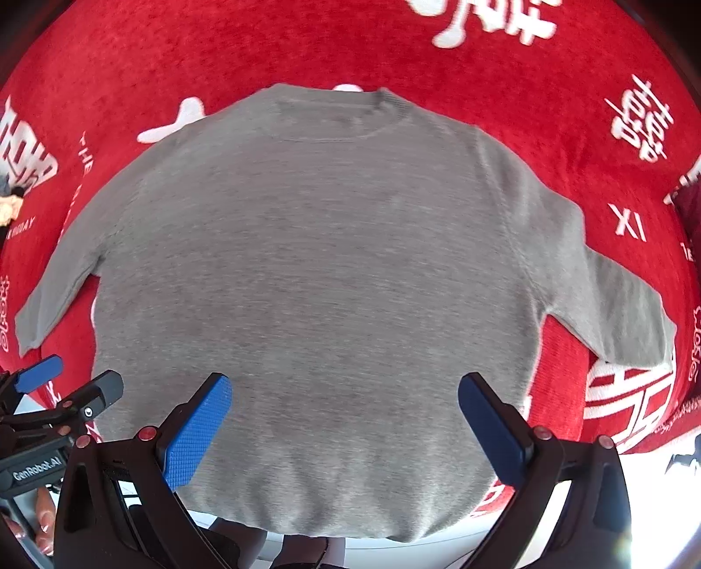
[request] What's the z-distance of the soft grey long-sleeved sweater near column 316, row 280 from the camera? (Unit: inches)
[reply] Roughly 8.0 in.
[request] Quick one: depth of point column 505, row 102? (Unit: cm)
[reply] Roughly 23.1 cm.
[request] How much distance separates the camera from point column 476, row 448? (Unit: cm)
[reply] Roughly 18.4 cm.
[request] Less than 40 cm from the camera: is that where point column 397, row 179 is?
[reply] Yes.
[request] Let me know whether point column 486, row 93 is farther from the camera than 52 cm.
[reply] No.
